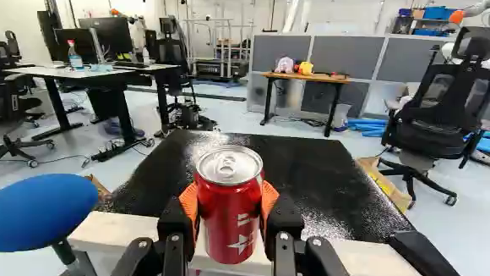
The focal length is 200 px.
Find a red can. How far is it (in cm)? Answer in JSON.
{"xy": [230, 169], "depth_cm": 17.2}
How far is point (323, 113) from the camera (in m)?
3.039
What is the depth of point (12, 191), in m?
0.601
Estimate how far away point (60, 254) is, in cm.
71.3
